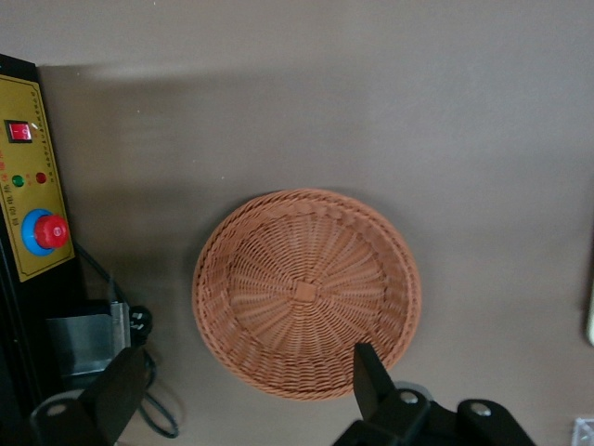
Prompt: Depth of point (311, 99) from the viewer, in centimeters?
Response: 45.2cm.

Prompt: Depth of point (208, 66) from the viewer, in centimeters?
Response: 44.9cm.

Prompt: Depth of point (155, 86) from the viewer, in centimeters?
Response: 45.6cm.

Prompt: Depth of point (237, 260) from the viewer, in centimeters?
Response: 49.0cm.

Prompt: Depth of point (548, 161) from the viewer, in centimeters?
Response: 45.6cm.

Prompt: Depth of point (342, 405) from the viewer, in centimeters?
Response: 55.4cm.

